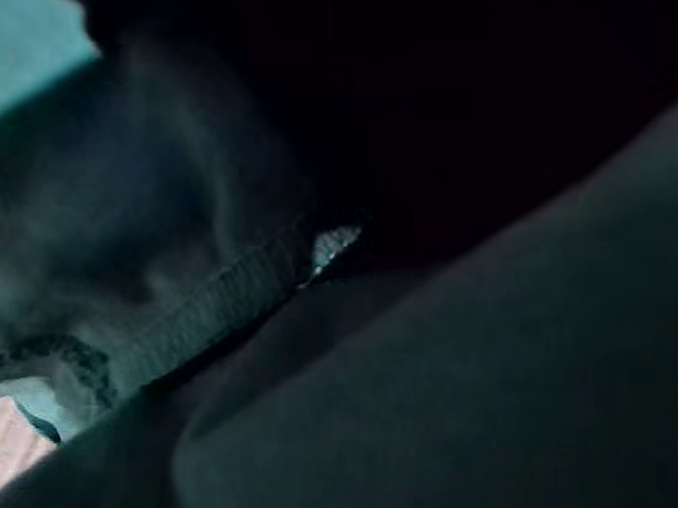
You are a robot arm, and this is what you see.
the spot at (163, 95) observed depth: 8.1cm
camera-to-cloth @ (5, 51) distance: 7.5cm
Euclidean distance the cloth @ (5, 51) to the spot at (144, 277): 4.9cm
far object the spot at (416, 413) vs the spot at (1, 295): the spot at (1, 295)
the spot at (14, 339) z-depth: 8.9cm
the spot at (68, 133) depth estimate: 8.4cm
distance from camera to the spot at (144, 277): 8.6cm
